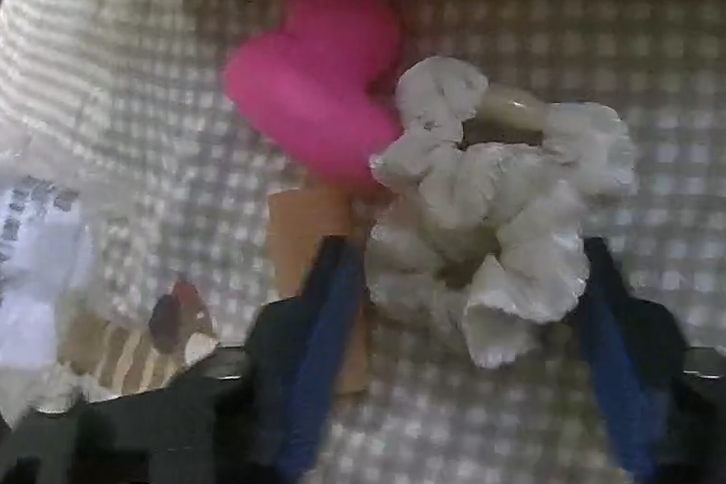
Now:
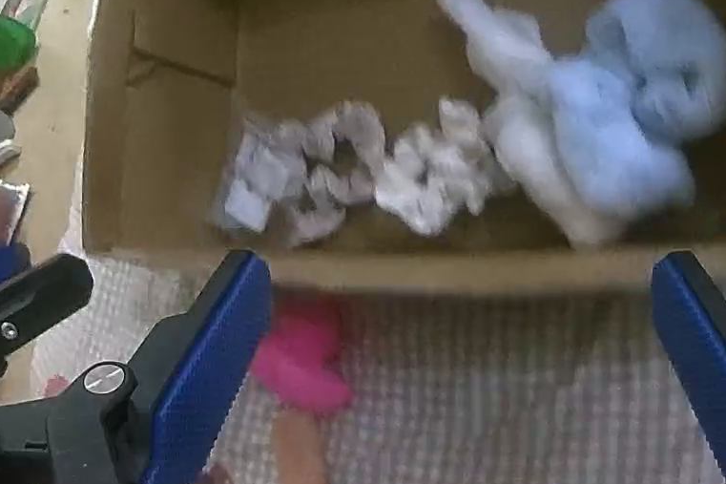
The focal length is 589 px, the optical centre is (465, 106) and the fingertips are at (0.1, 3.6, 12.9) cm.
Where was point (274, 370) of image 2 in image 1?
[271, 96]
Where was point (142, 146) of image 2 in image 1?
out of view
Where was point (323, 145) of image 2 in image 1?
out of view
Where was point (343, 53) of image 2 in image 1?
out of view
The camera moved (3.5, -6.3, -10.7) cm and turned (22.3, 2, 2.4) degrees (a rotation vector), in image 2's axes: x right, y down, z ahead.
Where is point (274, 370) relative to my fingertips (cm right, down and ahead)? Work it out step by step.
Match in image 1: (271, 96)
Lens distortion: too large to triangulate
Estimated depth ≈ 21.6 cm
Right of the camera ≈ -7.9 cm
Down from the camera ≈ 10.9 cm
From the fingertips = (right, down, depth) - fingertips = (-7.9, 10.9, 21.6) - (0.1, 3.6, 12.9) = (-8.0, 7.3, 8.7) cm
Between the fingers? no
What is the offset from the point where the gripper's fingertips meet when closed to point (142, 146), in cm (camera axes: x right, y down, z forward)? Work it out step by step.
Match in image 1: out of view, so can't triangulate
Estimated depth ≈ 25.8 cm
Right of the camera ≈ -15.9 cm
Down from the camera ≈ 2.0 cm
From the fingertips = (right, down, depth) - fingertips = (-15.9, 2.0, 25.8) - (0.1, 3.6, 12.9) = (-16.0, -1.6, 12.9) cm
Between the fingers? no
